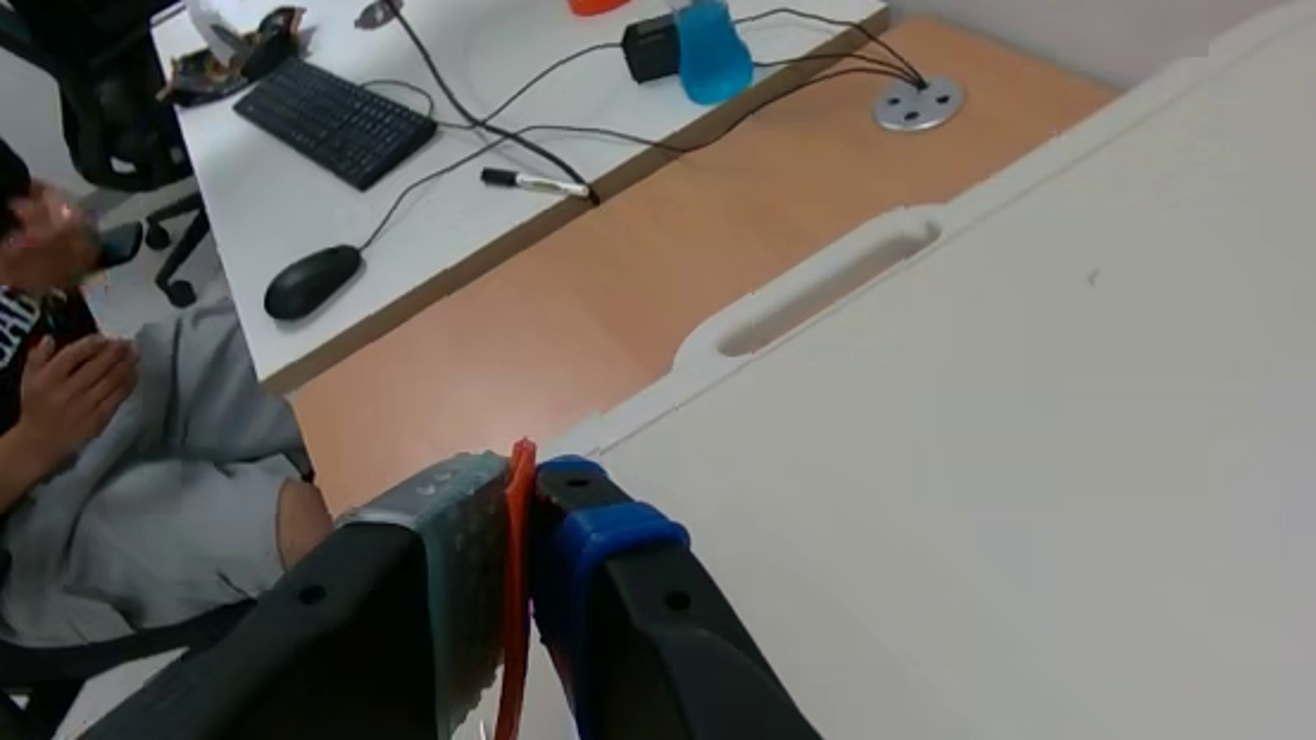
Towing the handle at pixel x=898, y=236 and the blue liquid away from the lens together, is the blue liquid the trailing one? no
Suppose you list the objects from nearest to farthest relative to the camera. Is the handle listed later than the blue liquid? no
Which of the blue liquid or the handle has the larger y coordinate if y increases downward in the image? the handle
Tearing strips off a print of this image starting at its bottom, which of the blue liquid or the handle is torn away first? the handle
